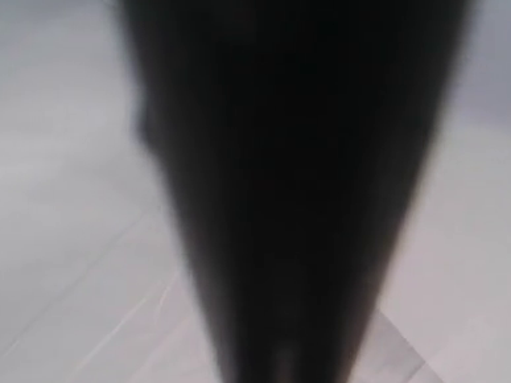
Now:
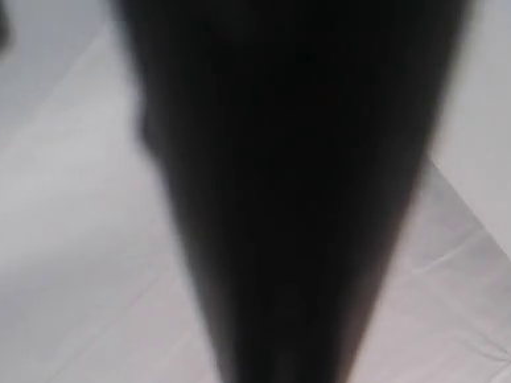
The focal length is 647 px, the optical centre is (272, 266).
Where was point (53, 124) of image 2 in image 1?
out of view
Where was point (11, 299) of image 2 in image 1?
out of view
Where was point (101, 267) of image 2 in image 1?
out of view
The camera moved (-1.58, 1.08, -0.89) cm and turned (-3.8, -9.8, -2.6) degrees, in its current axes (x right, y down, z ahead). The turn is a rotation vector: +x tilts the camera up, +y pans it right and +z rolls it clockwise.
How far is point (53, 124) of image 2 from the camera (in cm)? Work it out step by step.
In image 1: out of view, so can't triangulate
Depth by eye ≈ 46.2 cm
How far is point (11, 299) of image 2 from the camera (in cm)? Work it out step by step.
In image 1: out of view, so can't triangulate
Depth by eye ≈ 52.0 cm
